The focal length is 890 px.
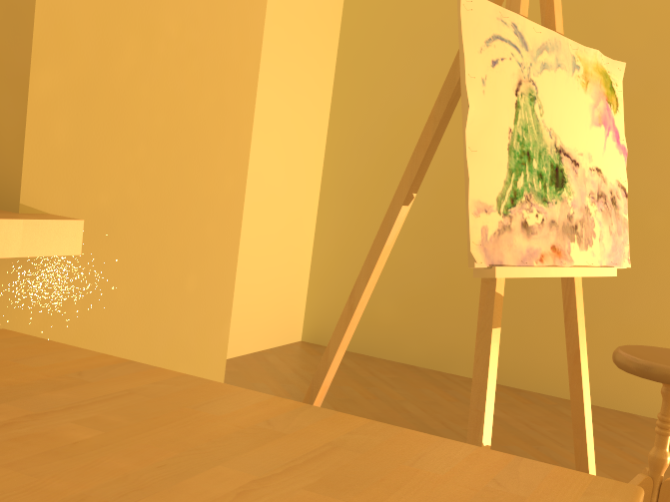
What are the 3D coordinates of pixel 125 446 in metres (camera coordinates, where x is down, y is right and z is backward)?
(0.14, -0.15, -0.64)

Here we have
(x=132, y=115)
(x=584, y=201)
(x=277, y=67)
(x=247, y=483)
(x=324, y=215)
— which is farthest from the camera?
(x=324, y=215)

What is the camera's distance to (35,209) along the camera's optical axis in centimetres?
103

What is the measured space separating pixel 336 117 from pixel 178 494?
420 centimetres

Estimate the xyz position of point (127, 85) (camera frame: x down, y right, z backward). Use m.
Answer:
(-0.21, -0.26, -1.14)

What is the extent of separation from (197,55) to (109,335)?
403 millimetres

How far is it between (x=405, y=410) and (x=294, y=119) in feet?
5.18

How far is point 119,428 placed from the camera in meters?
0.68

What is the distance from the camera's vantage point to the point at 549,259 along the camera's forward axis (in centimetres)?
258

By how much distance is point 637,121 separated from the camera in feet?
13.1

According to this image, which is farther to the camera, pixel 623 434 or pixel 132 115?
pixel 623 434

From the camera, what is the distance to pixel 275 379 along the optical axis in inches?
152

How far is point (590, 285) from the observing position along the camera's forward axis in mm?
4108

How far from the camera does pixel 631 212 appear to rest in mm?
4019

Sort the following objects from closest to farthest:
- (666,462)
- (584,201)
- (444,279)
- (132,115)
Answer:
(132,115) < (666,462) < (584,201) < (444,279)

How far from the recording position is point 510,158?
244 cm

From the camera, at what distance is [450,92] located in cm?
287

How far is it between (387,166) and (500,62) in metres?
2.13

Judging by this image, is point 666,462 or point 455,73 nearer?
point 666,462

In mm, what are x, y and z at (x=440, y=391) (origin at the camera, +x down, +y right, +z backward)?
(645, 485, -4010)

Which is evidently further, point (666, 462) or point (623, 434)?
point (623, 434)

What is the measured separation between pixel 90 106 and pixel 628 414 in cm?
348

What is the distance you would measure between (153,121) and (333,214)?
3507 mm
